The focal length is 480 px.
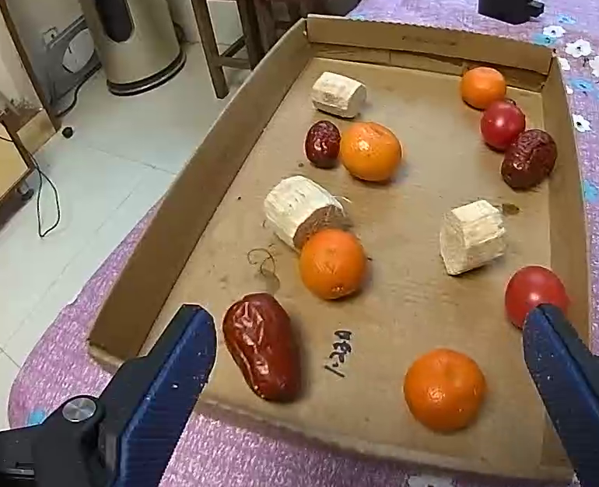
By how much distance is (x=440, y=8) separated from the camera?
0.412 metres

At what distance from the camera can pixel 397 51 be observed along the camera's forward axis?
0.349m

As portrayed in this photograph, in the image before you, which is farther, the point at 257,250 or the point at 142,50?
the point at 142,50

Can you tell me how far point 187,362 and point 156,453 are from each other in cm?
2.5

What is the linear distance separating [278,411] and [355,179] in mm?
144

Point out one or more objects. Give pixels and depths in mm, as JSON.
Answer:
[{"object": "cardboard tray", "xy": [206, 208], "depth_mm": 272}, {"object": "biggest date", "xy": [263, 355], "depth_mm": 194}]

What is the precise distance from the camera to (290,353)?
0.200m

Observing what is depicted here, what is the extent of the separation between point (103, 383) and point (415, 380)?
0.152 metres

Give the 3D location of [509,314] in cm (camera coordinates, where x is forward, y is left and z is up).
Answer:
(20.3, -9.4, -3.5)

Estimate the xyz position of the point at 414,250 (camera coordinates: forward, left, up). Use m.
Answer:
(0.245, -0.059, -0.004)

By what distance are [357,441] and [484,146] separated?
21.3 centimetres

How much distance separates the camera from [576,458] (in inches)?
2.94

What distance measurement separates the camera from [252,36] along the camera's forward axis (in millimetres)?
1462

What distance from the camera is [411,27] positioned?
1.079ft

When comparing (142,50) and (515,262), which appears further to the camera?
(142,50)

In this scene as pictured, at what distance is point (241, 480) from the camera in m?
0.187

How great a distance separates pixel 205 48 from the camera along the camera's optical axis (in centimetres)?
159.2

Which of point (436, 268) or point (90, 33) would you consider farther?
point (90, 33)
